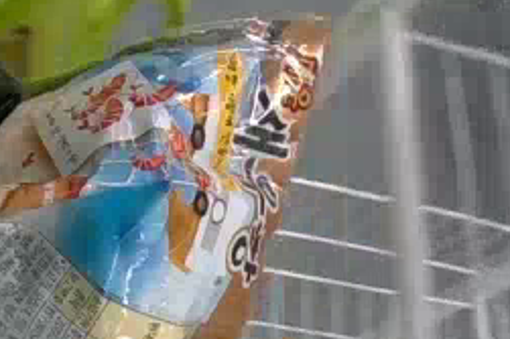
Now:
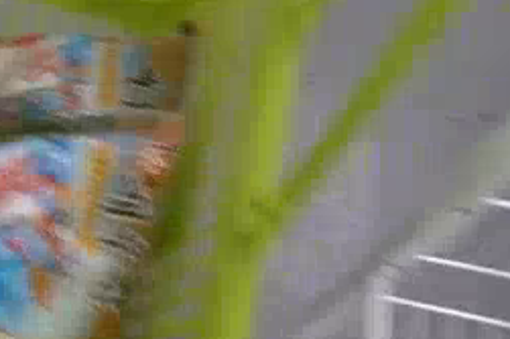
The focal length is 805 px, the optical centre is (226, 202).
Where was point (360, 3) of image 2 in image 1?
out of view
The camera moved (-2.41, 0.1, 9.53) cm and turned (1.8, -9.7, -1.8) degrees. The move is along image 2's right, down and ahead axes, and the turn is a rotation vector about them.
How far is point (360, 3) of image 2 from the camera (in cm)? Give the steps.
Same point in image 1: out of view, so can't triangulate
Estimated depth ≈ 150.4 cm
